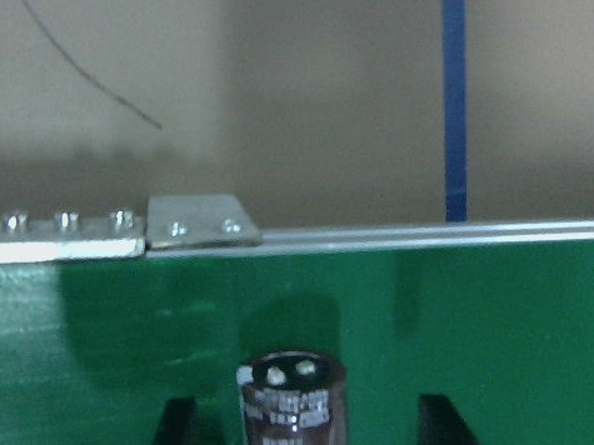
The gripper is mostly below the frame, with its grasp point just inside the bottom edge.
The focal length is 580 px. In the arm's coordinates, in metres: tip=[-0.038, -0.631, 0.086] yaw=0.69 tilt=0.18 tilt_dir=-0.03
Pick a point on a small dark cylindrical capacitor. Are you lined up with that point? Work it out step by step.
Small dark cylindrical capacitor: at (294, 389)
Spot straight below the gripper: (304, 424)
Error right in the picture ≈ -0.003 m
Error up in the picture ≈ 0.012 m
Picture right, in the arm's axes = (cos(yaw), sin(yaw)) = (cos(0.69), sin(0.69)) = (0.771, 0.637)
Picture up, in the arm's axes = (-sin(yaw), cos(yaw)) = (-0.637, 0.771)
Move = error right × picture right + error up × picture up = -0.003 × (0.771, 0.637) + 0.012 × (-0.637, 0.771) = (-0.010, 0.007) m
Goal = tip + move = (-0.038, -0.631) + (-0.010, 0.007) = (-0.048, -0.624) m
Distance to move = √((-0.010)² + 0.007²) = 0.012 m
Lined up (within 0.02 m)? 0.012 < 0.02, so yes
